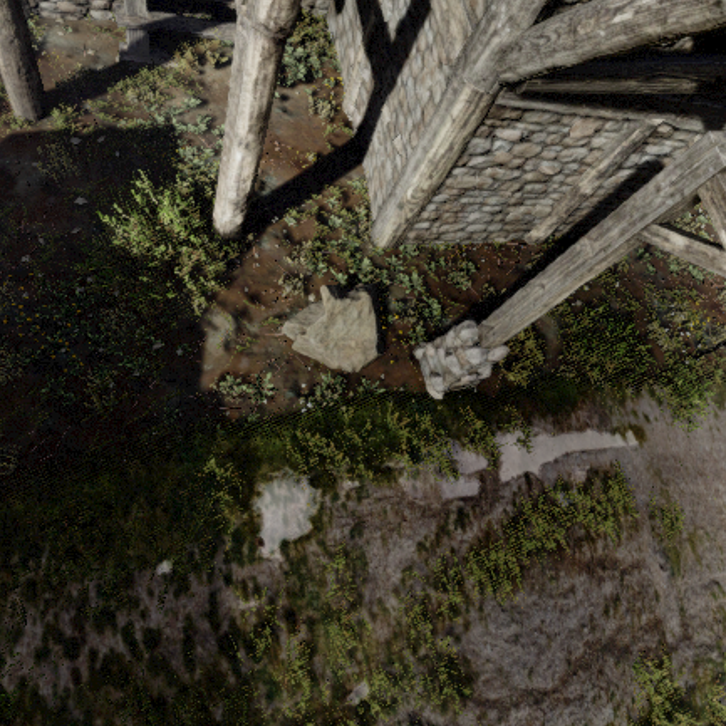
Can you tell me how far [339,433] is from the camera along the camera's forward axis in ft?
23.1

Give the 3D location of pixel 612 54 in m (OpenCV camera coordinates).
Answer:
(1.98, -2.45, 3.92)

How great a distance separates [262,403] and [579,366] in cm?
483

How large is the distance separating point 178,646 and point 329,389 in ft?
10.6

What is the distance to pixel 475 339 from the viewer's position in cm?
662

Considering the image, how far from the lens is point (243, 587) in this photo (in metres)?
6.25

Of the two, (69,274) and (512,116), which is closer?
(512,116)

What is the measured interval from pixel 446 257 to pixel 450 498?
12.3 feet

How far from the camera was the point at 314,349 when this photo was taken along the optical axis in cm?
728

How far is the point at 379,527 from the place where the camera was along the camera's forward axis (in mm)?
6655

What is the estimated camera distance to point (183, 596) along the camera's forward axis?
20.2ft

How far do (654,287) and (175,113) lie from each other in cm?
856

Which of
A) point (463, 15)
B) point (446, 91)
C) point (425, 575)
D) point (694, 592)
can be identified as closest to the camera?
point (463, 15)

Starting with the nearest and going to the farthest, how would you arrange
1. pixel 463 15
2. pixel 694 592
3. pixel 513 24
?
pixel 513 24 → pixel 463 15 → pixel 694 592

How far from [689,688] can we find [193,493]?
6708 mm

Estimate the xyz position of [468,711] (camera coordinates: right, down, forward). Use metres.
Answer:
(1.23, 3.91, 6.15)

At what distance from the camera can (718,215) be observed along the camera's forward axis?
346 centimetres

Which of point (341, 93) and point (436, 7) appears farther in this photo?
point (341, 93)

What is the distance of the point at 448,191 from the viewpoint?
23.5 feet

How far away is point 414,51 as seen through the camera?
654 cm

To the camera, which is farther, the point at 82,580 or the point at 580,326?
the point at 580,326

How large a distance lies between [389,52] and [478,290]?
11.9 feet

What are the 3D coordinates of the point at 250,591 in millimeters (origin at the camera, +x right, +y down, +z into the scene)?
(-1190, 2497, 6246)
